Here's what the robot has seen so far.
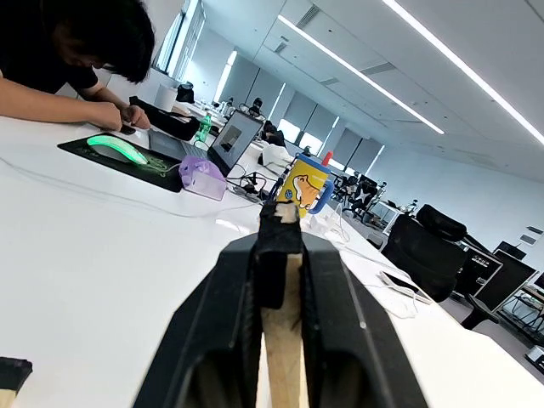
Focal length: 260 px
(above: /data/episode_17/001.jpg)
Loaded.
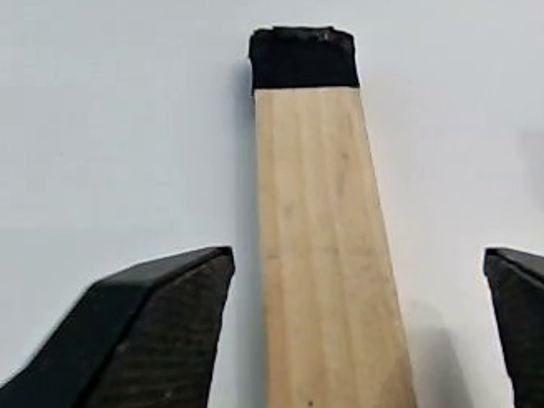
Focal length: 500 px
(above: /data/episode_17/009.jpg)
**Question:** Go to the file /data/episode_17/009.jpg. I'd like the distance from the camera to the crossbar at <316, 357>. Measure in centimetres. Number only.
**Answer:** 9.1

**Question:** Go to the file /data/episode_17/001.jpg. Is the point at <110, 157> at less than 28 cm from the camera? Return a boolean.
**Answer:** false

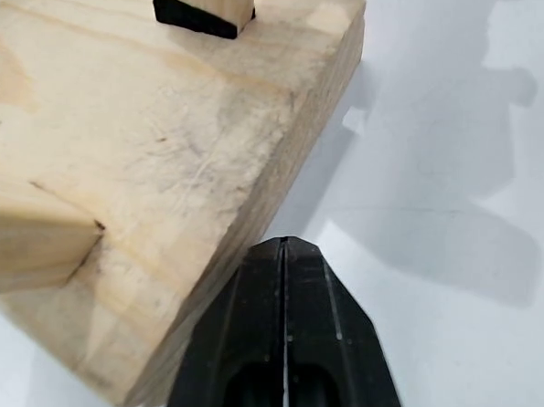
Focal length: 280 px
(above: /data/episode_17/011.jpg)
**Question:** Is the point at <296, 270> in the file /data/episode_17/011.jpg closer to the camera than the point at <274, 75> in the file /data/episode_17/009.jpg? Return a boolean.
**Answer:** true

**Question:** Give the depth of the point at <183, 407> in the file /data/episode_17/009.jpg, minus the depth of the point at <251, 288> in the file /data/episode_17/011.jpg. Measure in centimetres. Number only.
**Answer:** 2.3

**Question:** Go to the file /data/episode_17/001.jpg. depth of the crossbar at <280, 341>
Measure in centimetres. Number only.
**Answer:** 8.2

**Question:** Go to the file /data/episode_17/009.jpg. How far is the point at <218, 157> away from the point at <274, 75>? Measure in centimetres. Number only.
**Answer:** 2.5

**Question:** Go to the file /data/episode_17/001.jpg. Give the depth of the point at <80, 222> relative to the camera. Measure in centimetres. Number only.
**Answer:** 33.4

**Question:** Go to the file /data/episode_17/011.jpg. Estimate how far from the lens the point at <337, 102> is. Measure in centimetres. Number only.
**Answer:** 12.9

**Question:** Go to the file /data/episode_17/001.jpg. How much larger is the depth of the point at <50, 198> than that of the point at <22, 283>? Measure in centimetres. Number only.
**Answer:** 12.5

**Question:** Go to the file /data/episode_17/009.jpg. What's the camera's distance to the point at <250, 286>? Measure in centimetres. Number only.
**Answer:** 11.5

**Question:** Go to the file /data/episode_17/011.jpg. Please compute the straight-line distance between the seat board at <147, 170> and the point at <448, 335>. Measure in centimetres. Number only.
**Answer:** 11.0

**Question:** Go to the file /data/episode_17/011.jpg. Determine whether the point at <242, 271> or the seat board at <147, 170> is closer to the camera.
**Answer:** point at <242, 271>

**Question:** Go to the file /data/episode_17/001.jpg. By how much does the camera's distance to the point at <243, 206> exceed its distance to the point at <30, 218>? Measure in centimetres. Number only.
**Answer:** 44.5

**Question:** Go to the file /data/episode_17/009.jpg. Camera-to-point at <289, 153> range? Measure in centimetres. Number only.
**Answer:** 11.4

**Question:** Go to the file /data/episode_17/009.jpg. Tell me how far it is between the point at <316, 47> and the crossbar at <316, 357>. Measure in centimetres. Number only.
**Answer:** 7.7

